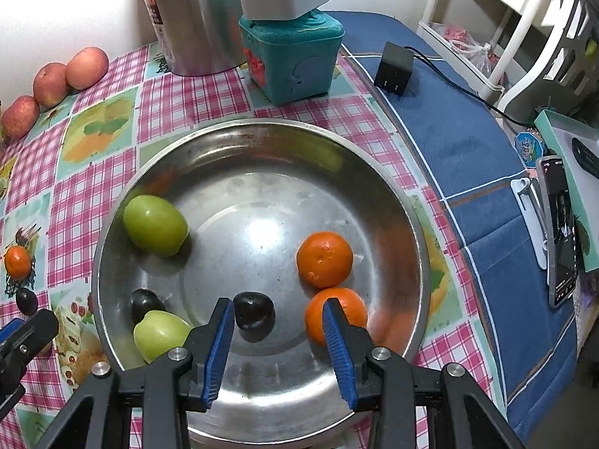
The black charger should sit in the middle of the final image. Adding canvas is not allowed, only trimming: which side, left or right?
left
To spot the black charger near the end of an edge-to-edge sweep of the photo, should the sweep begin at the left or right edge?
left
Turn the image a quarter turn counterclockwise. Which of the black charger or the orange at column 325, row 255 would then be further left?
the black charger
